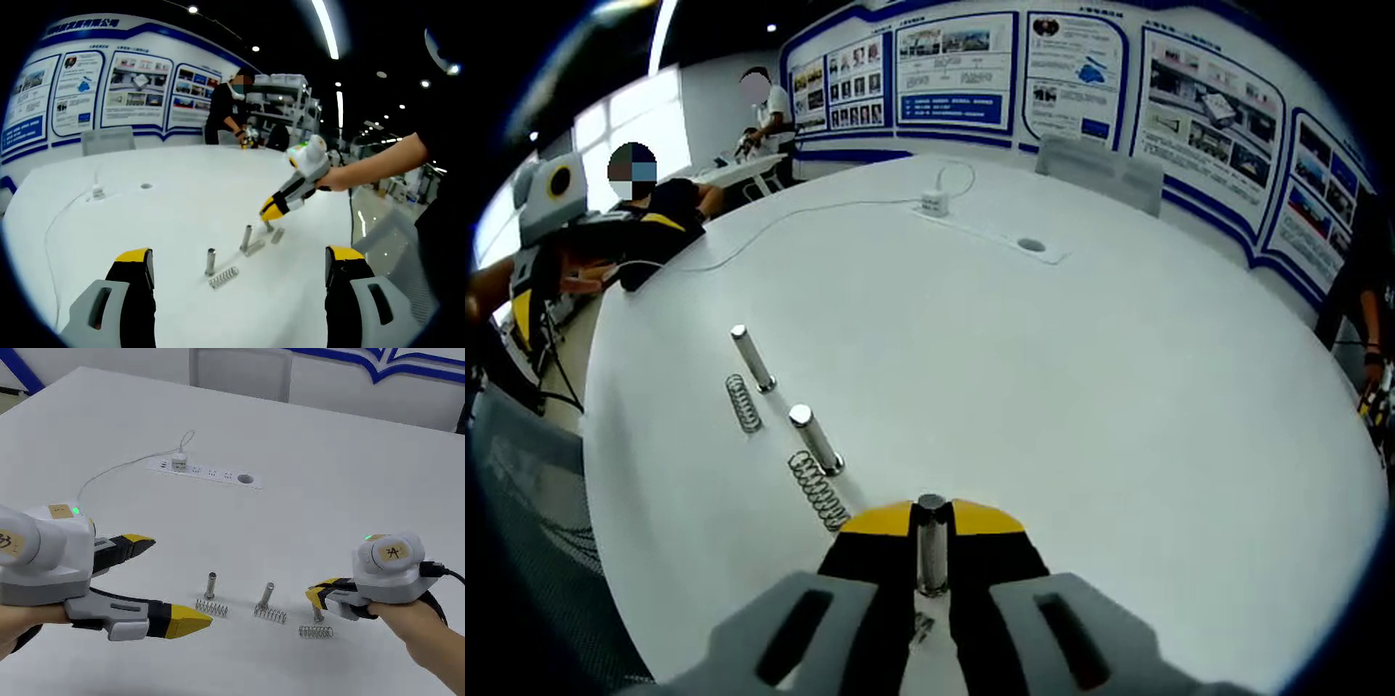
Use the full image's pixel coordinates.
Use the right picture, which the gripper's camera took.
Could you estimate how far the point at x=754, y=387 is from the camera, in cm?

21.2 centimeters

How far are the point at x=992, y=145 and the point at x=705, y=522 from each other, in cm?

249.1 centimeters

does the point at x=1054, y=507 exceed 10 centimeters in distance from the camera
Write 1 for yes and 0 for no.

1

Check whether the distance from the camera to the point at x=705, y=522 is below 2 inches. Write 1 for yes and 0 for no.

0

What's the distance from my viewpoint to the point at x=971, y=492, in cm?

16.2 centimeters

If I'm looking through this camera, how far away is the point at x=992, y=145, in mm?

1864 millimeters

